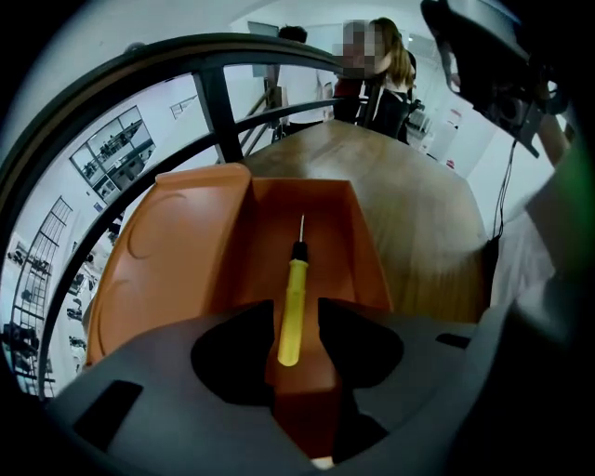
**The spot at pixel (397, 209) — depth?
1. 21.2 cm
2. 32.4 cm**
1

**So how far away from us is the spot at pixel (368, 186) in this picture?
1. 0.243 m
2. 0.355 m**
1

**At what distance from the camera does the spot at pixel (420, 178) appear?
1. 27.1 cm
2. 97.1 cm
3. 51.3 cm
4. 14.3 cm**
1

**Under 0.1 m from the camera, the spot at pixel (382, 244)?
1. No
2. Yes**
1

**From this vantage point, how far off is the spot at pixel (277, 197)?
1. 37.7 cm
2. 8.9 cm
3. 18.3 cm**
3

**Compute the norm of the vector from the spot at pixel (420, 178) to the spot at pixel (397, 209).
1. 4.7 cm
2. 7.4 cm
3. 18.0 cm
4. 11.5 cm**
3

